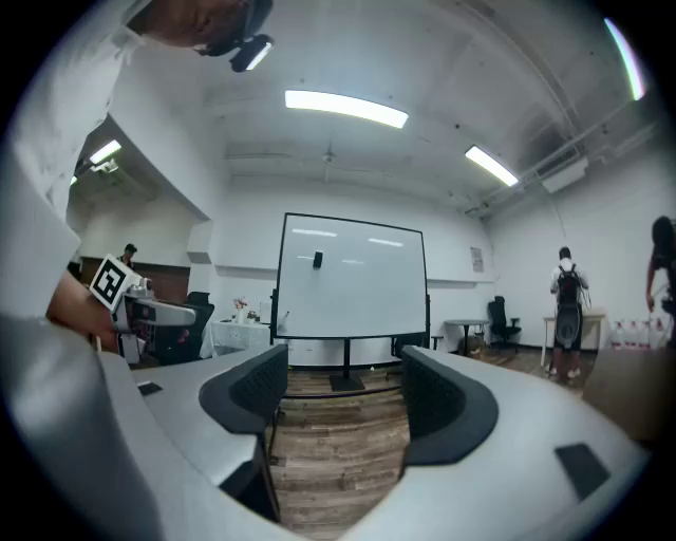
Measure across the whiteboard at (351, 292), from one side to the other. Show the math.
Real span ≈ 91.2 cm
Edges: (350, 338), (354, 220)
Apparent span = √((354 - 350)² + (338 - 220)²) = 118 px
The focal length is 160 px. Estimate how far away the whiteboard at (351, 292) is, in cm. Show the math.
Depth = focal length · real span / apparent span = 160 · 91.2 / 118 = 123.7 cm
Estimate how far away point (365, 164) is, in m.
2.36
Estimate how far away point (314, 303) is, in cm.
108.8
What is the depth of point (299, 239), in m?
1.16
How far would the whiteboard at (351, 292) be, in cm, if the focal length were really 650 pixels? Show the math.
Depth = focal length · real span / apparent span = 650 · 91.2 / 118 = 502.4 cm
